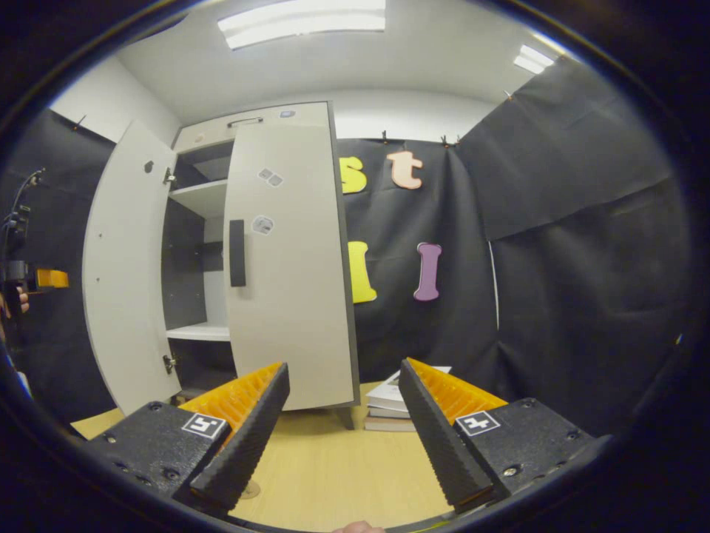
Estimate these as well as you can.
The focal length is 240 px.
the cabinet at pixel column 288, row 296 z-depth - 47.0 centimeters
real distance the cabinet at pixel column 288, row 296 to point column 268, row 280 - 5.6 centimeters
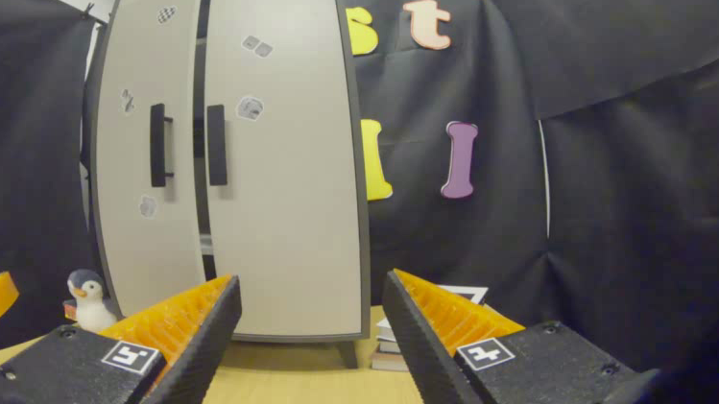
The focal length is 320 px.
point column 118, row 1 z-depth - 37.0 centimeters
real distance point column 560, row 232 to the penguin at pixel column 86, row 290 - 138.6 centimeters
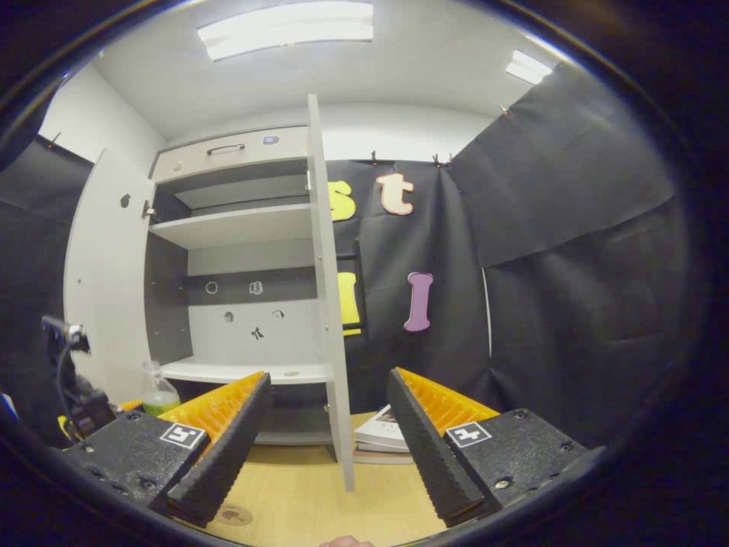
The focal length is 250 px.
point column 515, row 373 z-depth - 86.2 centimeters
real distance point column 159, row 209 to point column 396, row 149 - 130.1 centimeters
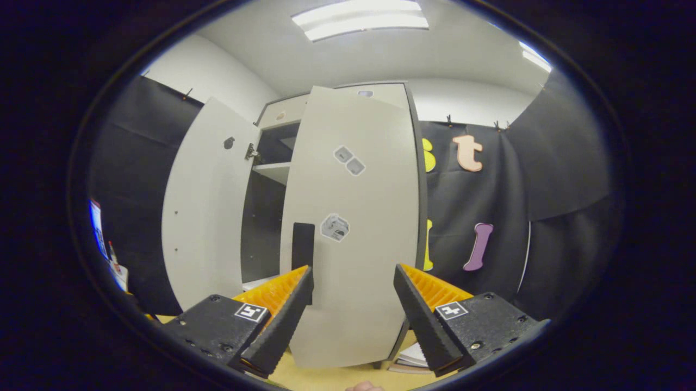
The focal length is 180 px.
point column 422, row 266 z-depth - 29.8 centimeters
real distance point column 229, row 259 to point column 268, row 233 - 20.8 centimeters
